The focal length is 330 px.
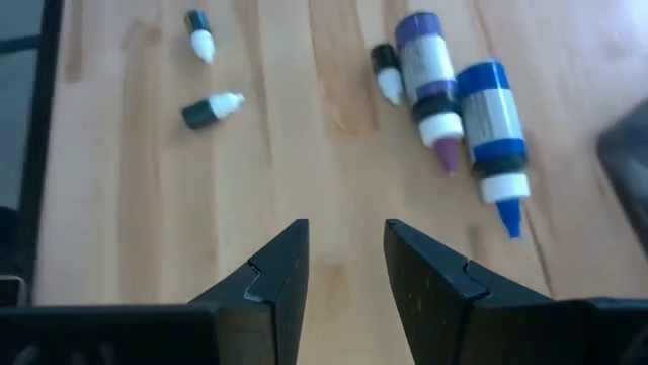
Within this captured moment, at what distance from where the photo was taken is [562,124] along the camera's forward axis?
24.7cm

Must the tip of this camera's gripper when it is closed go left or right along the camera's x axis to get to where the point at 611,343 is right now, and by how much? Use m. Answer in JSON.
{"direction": "right", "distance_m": 0.022}

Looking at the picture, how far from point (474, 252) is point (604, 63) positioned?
0.611 ft

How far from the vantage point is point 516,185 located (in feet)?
0.69

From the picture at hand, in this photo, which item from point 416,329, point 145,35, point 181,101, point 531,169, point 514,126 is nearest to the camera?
point 416,329

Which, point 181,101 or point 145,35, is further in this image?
point 145,35

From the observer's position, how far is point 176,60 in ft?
0.95

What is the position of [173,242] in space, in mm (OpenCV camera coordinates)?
(-112, 45, 247)

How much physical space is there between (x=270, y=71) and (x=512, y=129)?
7.46 inches

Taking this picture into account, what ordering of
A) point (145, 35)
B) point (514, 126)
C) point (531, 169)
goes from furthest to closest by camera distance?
point (145, 35)
point (531, 169)
point (514, 126)

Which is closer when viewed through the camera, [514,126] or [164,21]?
[514,126]

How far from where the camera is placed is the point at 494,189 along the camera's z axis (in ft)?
0.70

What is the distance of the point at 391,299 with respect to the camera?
8.85 inches

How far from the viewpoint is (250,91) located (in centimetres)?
27.5

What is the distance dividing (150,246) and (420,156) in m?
0.21

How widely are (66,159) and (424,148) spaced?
0.29m

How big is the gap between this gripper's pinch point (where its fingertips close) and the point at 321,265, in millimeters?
132

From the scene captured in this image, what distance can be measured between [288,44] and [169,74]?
10.7 cm

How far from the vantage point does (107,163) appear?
0.27 m

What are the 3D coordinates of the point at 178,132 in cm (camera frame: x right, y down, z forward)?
(-11.8, -4.1, 27.0)

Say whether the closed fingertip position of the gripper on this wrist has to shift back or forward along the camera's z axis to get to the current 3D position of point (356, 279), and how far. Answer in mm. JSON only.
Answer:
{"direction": "forward", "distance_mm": 121}

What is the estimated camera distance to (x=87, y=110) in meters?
0.28

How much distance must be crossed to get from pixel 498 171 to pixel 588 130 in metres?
0.10

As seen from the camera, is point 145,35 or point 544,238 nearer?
point 544,238

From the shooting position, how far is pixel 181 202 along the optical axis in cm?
25.4

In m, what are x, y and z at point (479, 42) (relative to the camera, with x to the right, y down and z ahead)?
(0.129, -0.115, 0.270)

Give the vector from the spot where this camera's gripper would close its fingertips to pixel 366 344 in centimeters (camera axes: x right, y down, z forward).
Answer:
(1.8, 8.9, 10.9)
